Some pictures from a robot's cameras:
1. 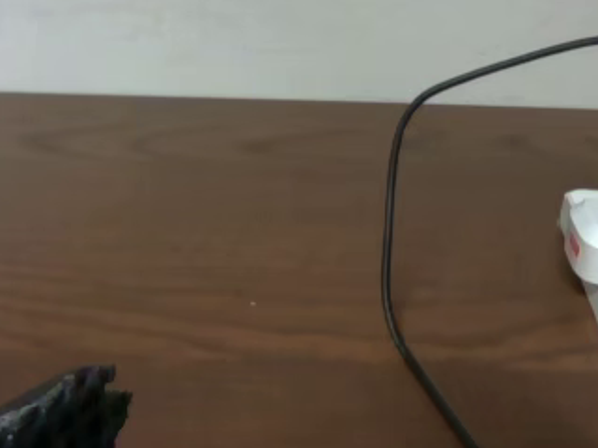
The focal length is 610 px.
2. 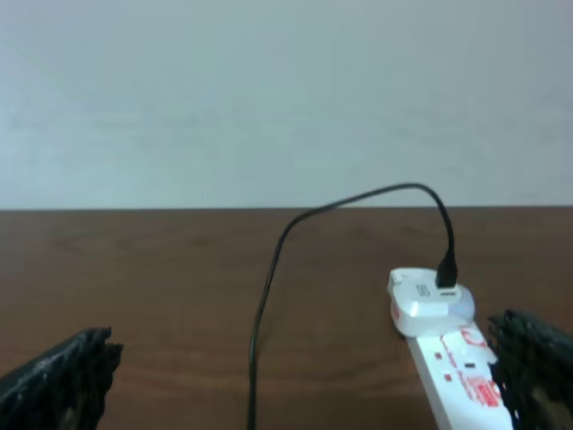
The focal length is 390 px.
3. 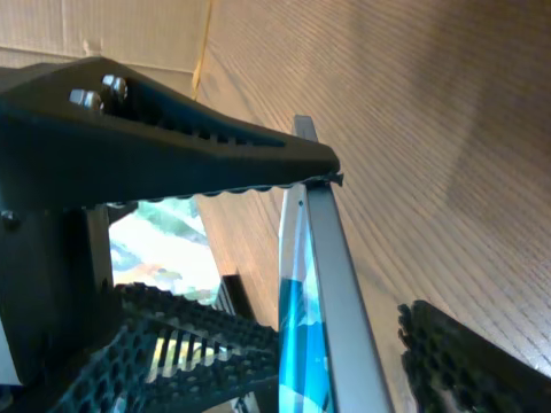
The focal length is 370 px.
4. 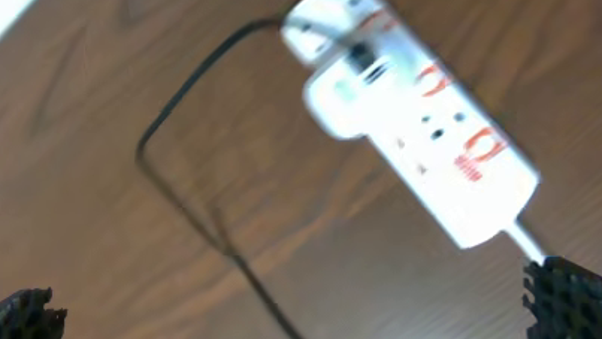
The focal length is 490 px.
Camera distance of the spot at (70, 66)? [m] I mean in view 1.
0.645 m.
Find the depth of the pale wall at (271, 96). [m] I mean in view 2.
0.558 m.
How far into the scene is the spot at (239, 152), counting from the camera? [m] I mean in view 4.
0.393 m.
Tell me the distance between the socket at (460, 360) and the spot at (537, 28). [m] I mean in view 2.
0.461 m.
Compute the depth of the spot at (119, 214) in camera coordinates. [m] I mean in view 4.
0.425 m.
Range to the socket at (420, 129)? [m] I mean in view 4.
0.333 m.
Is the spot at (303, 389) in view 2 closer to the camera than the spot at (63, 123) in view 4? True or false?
True.
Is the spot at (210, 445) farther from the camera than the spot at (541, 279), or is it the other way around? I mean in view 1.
The spot at (541, 279).
